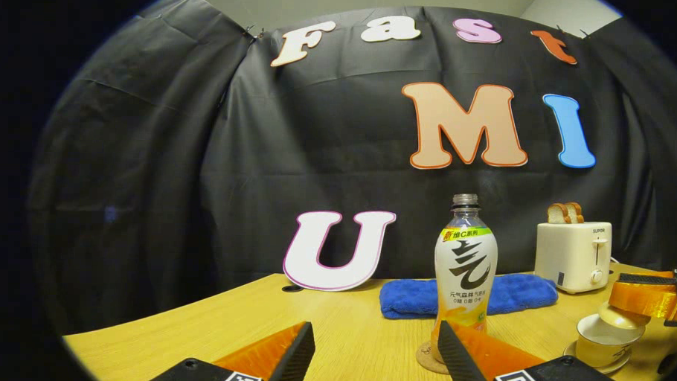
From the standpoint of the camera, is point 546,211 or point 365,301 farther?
point 546,211

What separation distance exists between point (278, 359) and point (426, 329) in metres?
0.347

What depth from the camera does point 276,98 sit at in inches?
38.82

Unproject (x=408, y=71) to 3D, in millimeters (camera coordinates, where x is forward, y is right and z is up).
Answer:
(801, 247, 544)

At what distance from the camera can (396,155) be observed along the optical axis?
0.804 metres

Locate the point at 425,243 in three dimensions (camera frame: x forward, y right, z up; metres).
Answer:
(0.759, 0.296, -0.206)

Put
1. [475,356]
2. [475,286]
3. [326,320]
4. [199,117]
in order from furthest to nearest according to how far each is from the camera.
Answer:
[199,117] → [326,320] → [475,286] → [475,356]

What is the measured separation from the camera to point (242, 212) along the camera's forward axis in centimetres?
89.8

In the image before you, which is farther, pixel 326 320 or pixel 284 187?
pixel 284 187

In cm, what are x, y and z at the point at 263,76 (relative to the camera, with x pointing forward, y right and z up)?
(100.9, -38.6, 64.0)

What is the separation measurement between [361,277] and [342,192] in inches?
14.45

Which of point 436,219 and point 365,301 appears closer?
point 365,301

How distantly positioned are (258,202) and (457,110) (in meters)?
0.836

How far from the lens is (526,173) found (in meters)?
0.636

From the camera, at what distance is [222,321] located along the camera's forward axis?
1.270ft

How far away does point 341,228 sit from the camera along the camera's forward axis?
2.783 ft

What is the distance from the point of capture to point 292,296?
56.2 centimetres

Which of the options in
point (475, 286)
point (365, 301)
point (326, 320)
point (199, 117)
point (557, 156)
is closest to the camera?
point (475, 286)

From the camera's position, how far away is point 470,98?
71.3cm

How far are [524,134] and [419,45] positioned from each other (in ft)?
1.966

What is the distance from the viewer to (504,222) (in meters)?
0.657

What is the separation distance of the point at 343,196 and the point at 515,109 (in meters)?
0.755

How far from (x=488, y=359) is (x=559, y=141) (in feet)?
3.135
